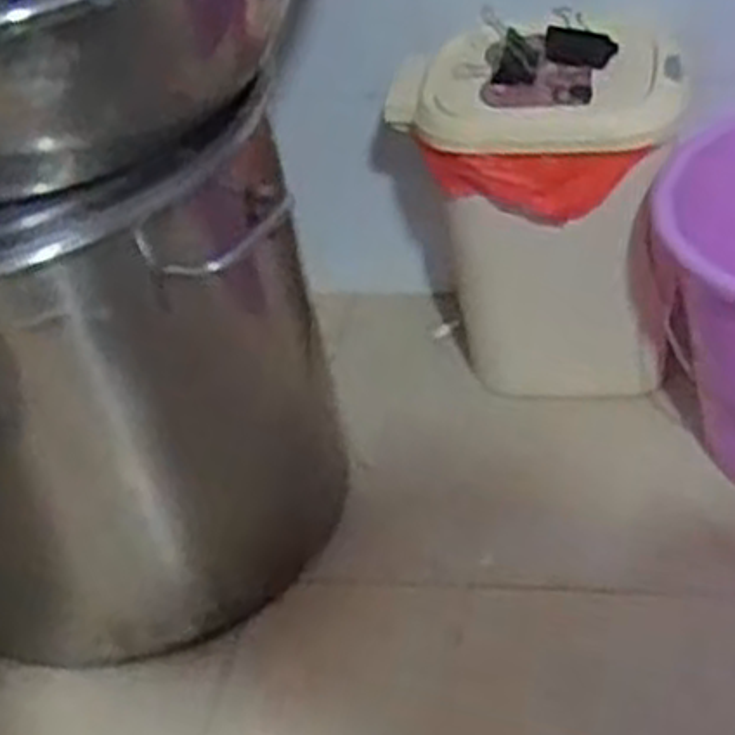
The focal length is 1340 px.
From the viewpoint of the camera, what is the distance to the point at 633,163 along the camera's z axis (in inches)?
47.52

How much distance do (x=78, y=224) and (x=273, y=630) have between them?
0.45 metres

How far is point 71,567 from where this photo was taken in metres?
1.19

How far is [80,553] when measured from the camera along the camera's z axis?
1.19 m

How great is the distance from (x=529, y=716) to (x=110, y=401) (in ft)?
1.45

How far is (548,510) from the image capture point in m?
1.34

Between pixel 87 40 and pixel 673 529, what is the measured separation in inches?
28.16

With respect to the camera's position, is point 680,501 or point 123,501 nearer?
point 123,501

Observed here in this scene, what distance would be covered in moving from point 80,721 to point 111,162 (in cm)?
51.7

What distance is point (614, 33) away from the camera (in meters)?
1.31

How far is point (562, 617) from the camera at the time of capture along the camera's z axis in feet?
3.92

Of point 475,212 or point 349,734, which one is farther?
point 475,212

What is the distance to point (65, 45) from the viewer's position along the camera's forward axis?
0.96m

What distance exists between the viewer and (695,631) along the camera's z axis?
46.08 inches

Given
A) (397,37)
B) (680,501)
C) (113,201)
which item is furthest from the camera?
(397,37)

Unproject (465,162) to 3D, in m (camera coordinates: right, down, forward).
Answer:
(0.093, -0.193, 1.250)

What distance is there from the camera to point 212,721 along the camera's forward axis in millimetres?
1162

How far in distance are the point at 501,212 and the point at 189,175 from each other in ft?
1.14

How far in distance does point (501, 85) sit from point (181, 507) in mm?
494

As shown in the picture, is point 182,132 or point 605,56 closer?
point 182,132

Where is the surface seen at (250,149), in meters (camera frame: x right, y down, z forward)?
(-0.094, -0.178, 1.109)

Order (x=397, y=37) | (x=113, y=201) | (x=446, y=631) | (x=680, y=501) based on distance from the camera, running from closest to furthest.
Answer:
(x=113, y=201), (x=446, y=631), (x=680, y=501), (x=397, y=37)

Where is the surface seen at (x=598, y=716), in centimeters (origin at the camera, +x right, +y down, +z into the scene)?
(19.3, 29.2, 110.2)
